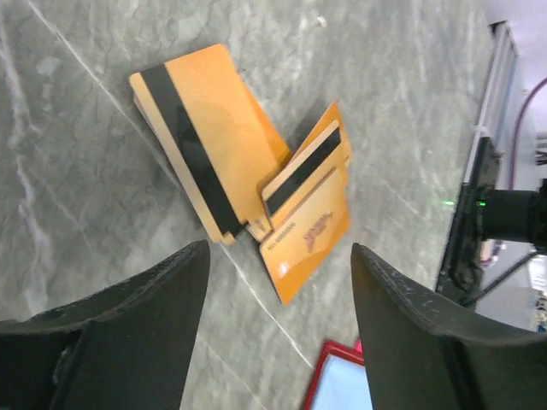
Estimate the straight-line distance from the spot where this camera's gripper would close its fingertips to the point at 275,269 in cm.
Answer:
7.7

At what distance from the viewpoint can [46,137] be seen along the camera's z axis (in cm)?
14.7

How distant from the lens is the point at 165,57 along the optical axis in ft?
0.584

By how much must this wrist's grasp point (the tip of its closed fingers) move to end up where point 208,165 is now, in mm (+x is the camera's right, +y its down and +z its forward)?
(-34, -38, 34)

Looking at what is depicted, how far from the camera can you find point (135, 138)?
0.170 meters

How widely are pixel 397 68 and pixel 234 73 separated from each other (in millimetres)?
191

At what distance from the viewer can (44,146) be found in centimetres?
14.7

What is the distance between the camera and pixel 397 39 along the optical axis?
0.319 meters

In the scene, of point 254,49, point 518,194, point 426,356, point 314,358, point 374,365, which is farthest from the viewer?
point 518,194

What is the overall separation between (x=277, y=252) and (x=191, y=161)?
0.077 metres

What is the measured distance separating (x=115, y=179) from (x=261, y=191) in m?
0.073

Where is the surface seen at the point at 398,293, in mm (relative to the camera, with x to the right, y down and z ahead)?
(32, 22, 91)

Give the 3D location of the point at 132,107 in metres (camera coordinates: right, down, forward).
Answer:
(-0.063, -0.044, 0.169)

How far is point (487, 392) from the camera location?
50mm

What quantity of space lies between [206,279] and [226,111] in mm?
87

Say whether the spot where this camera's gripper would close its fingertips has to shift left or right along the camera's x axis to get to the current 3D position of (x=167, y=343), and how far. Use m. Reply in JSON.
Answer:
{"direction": "left", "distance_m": 0.032}

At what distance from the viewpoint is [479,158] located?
45.2cm

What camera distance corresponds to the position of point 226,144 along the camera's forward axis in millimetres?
189

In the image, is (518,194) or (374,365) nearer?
(374,365)

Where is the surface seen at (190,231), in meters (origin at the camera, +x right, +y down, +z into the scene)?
(-0.042, 0.013, 0.191)

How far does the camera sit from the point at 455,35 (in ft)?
1.323

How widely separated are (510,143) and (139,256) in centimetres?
58.7

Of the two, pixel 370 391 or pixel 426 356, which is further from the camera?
pixel 370 391

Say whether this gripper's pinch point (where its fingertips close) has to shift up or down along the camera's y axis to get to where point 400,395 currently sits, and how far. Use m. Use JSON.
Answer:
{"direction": "down", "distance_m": 0.024}

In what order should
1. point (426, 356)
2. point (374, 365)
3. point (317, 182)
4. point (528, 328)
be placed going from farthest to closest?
point (528, 328) → point (317, 182) → point (374, 365) → point (426, 356)

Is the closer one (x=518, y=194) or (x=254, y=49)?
(x=254, y=49)

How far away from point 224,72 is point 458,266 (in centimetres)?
35.6
